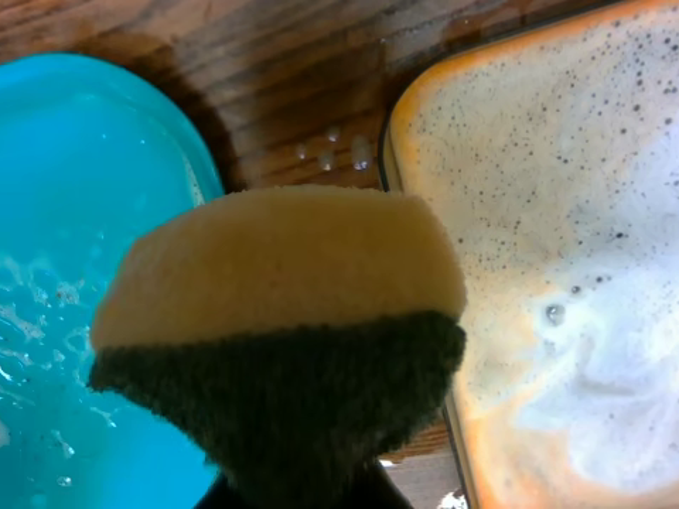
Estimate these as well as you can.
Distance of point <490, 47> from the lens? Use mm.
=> Depth: 142 mm.
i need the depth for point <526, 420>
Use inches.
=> Somewhere near 8.3 in.
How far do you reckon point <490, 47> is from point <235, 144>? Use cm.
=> They're about 8.8 cm apart.
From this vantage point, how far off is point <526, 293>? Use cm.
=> The camera is 18.0 cm from point <526, 293>.
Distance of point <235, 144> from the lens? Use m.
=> Roughly 0.161 m from the viewpoint.
